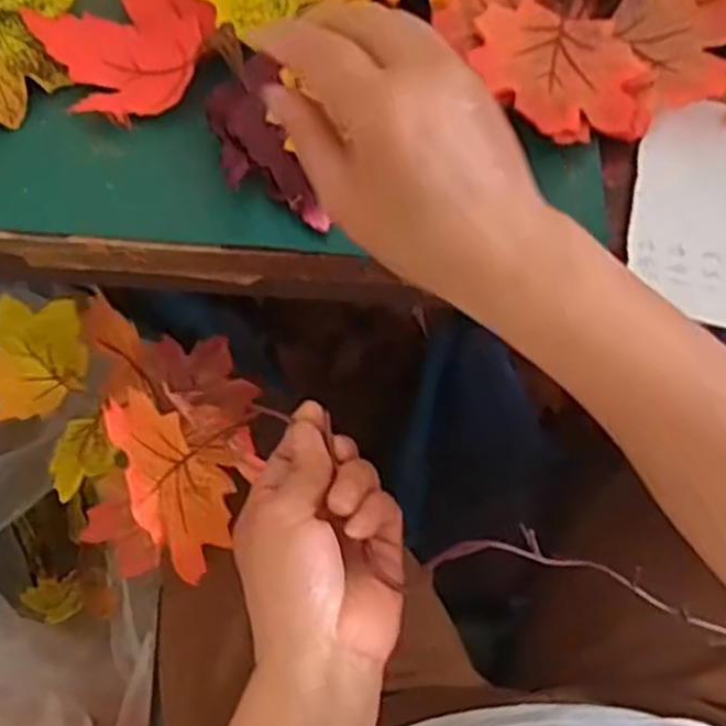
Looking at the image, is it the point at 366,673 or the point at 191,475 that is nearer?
the point at 366,673

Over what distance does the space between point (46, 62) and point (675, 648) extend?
524 mm

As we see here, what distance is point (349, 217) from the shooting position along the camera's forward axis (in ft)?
1.06

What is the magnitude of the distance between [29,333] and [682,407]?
37.4 cm

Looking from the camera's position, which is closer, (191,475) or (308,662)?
(308,662)

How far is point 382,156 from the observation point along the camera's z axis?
0.30 meters

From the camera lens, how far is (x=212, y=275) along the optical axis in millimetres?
431

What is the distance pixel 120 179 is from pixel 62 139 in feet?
0.13

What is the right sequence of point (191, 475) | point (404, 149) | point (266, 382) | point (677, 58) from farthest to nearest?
point (266, 382) → point (677, 58) → point (191, 475) → point (404, 149)

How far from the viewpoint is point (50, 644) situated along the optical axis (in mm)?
656

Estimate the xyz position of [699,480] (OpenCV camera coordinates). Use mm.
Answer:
(130, 47, 335)

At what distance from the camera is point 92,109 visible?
42.0cm

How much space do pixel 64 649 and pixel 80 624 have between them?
0.085 ft

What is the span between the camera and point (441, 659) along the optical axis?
536 mm

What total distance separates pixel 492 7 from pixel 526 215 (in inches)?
7.68

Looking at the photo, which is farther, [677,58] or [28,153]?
[677,58]

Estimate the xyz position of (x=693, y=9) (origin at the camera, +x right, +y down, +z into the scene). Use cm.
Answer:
(17.5, -19.0, 46.8)

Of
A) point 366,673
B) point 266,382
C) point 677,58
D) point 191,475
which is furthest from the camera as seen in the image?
point 266,382

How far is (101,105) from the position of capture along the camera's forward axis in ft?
1.39

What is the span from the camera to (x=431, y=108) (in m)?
0.30

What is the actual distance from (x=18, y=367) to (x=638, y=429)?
35.1cm

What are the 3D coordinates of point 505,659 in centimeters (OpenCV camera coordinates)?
(10.0, 21.6, 59.4)

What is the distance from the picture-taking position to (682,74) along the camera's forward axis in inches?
18.00
